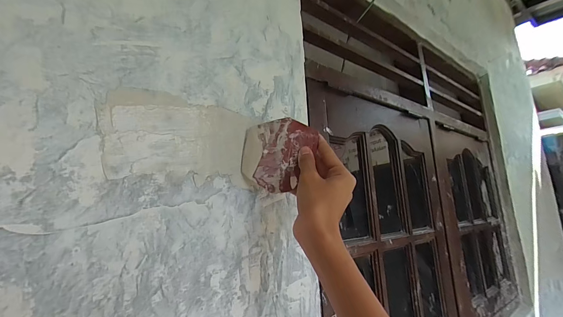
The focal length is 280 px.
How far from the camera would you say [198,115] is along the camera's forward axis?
0.345 m

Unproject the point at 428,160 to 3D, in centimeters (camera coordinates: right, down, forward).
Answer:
(40.5, 0.5, 77.7)

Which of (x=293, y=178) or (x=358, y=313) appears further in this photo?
(x=293, y=178)

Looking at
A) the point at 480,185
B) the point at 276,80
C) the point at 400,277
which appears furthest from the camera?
the point at 480,185

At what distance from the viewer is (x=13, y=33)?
0.249 meters

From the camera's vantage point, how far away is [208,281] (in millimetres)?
320

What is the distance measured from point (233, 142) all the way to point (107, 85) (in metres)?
0.151

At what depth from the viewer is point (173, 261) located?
29.9 cm

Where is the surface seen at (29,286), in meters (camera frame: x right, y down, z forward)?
(-0.204, 0.104, 0.229)

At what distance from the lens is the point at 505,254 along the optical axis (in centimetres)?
104.0

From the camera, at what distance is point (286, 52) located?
457 mm

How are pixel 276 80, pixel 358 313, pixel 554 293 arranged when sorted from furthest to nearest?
pixel 554 293 > pixel 276 80 > pixel 358 313

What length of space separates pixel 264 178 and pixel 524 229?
4.106 feet

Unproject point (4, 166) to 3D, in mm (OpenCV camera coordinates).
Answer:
(-228, 7, 232)

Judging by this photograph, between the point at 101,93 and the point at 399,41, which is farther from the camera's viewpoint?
the point at 399,41

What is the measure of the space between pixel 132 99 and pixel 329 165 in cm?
23.5

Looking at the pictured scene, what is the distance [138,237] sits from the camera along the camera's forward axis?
28.3 cm

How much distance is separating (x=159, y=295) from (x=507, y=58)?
1.595 meters

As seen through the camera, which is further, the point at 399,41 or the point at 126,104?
the point at 399,41

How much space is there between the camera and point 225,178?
35.5cm

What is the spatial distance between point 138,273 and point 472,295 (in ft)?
3.003

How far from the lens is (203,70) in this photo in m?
0.359

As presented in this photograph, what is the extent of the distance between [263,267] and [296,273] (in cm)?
5.7
